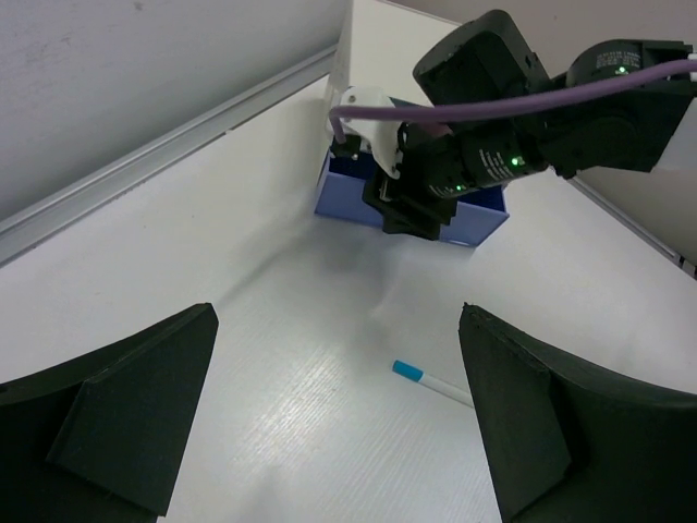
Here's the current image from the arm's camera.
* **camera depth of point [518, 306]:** 21.3 inches
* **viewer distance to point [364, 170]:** 20.1 inches
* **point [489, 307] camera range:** 20.8 inches
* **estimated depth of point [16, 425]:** 2.5 inches
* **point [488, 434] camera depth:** 4.7 inches
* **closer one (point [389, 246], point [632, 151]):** point [632, 151]
